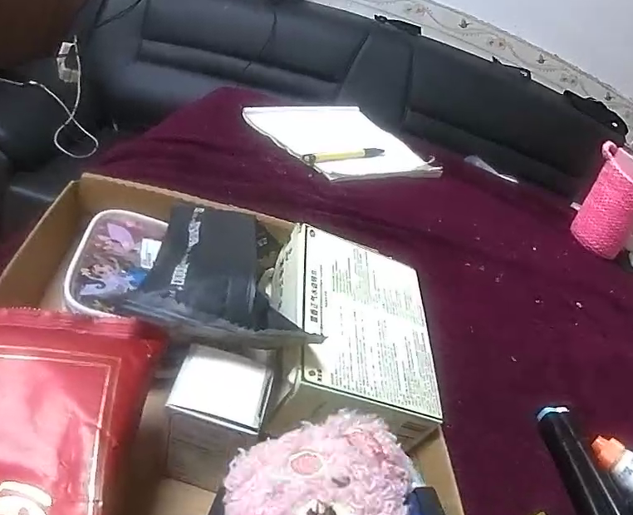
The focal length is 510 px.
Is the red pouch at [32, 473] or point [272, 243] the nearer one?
red pouch at [32, 473]

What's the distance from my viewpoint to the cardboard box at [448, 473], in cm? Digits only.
20.0

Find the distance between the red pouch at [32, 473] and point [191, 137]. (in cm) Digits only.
41.4

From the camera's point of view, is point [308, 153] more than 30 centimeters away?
yes

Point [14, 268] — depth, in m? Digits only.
0.221

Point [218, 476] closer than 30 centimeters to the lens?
yes

